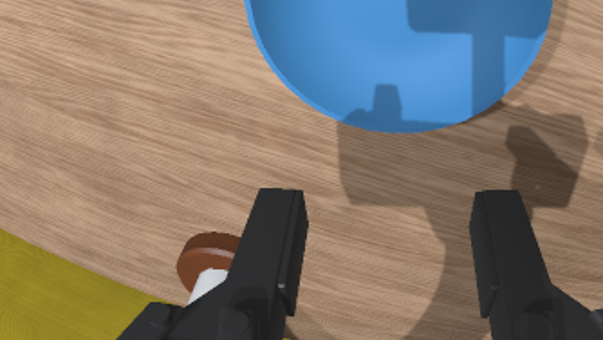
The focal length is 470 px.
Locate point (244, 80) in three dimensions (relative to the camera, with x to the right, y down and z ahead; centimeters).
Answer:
(-3.4, -5.2, 27.1)

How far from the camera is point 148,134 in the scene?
316 mm

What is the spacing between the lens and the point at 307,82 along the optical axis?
0.237 meters

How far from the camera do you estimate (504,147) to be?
260 mm

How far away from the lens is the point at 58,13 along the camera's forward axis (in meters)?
0.270

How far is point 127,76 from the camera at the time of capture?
0.289 m

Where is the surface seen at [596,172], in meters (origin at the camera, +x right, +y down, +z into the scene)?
(0.186, 0.005, 0.256)

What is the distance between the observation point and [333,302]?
0.393 meters

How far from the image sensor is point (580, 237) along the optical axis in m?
0.293

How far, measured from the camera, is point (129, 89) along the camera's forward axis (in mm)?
295

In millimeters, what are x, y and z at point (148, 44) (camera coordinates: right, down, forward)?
(-95, -74, 270)

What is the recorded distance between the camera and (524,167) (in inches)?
10.47
